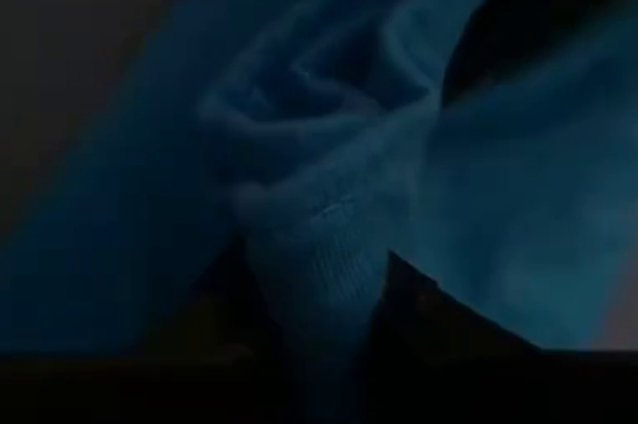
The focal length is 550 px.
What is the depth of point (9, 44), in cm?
13.4
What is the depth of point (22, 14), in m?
0.14
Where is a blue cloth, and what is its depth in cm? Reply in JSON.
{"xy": [324, 164], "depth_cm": 7.7}
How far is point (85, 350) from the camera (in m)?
0.12
